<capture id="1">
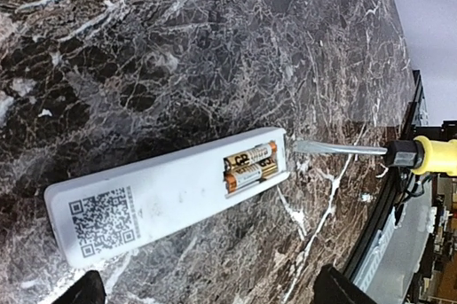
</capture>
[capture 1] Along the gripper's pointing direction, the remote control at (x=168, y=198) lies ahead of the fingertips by 2 inches.
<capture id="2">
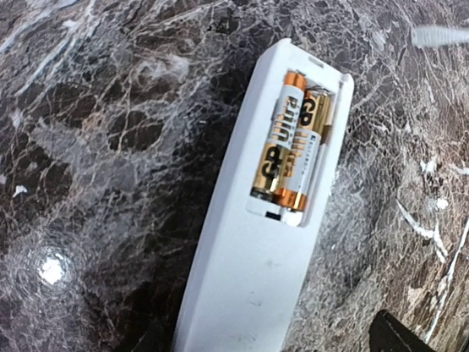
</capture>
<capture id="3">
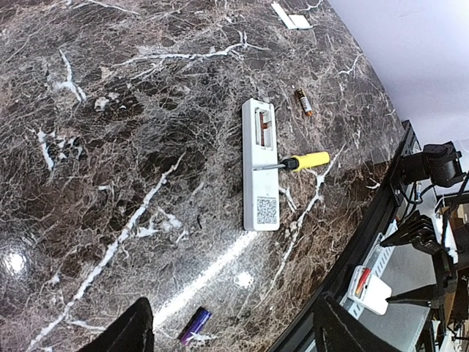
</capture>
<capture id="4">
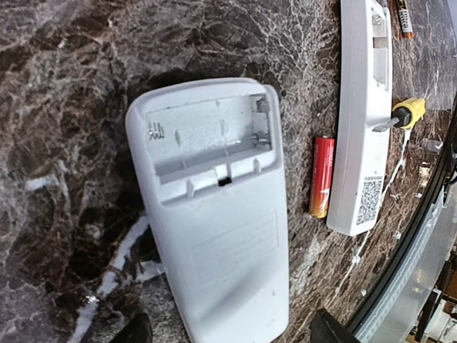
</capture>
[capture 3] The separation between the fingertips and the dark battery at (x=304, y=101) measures 13 inches.
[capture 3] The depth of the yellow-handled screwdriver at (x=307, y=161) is 12 inches.
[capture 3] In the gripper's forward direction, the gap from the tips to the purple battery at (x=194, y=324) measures 3 inches.
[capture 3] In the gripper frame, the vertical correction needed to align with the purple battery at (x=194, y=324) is 5 inches down.
